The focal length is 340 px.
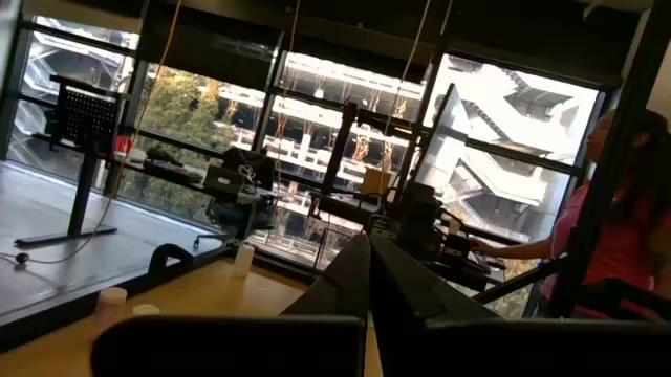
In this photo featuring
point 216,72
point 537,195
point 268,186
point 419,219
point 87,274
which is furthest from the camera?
point 216,72

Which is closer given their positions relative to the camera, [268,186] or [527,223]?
[268,186]

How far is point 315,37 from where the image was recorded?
314.2 centimetres

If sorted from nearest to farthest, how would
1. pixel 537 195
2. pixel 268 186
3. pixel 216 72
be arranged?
pixel 268 186, pixel 537 195, pixel 216 72

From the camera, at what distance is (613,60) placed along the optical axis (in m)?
2.839

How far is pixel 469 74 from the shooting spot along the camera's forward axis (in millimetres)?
3052

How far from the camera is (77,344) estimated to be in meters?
0.386

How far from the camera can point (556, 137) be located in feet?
9.805

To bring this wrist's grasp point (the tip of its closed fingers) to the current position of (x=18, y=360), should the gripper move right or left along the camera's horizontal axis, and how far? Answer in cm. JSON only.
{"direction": "left", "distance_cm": 33.5}

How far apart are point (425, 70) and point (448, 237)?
2.758 metres

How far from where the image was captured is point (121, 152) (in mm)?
2166

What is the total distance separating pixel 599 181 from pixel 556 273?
0.725ft

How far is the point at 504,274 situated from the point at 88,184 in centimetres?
292.6

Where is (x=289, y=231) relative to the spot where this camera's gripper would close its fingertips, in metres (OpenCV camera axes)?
(-0.481, 0.371, 3.173)

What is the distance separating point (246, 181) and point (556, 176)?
269.7cm

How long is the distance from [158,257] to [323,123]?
2.645 meters

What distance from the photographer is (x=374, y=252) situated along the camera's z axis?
89 mm

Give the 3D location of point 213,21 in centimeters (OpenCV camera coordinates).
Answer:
(-121.2, -164.7, 325.6)

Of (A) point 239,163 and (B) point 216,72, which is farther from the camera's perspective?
(B) point 216,72

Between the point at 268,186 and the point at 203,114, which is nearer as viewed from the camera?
the point at 268,186

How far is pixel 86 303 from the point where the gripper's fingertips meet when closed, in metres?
0.490

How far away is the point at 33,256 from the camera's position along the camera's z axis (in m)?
2.195

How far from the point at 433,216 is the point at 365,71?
274.9 cm

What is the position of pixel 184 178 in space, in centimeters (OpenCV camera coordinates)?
(-96.0, -8.1, 209.9)

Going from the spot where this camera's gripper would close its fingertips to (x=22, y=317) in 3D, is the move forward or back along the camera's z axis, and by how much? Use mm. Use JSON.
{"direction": "forward", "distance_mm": 264}

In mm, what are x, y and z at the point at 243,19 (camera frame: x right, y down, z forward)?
(-902, -1639, 3205)

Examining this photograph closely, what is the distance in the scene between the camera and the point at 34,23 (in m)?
3.569
